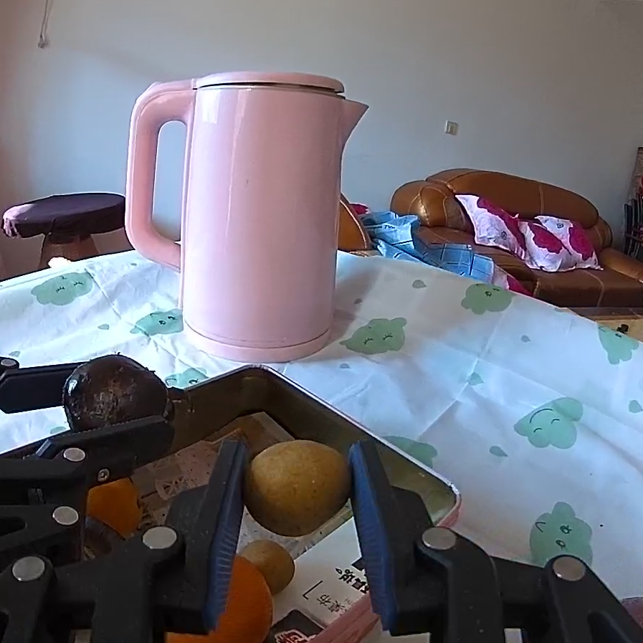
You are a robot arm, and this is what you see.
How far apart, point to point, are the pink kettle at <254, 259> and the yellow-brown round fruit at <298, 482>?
It comes to 25.2 cm.
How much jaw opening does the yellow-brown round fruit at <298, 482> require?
The yellow-brown round fruit at <298, 482>: about 2.7 cm.
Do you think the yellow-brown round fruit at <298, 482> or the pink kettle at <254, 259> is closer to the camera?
The yellow-brown round fruit.
